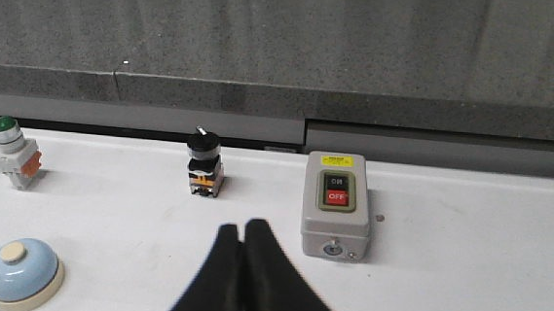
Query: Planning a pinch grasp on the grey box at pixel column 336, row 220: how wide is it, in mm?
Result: That'd be about 56 mm.
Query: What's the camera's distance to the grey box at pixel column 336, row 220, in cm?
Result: Close to 40 cm.
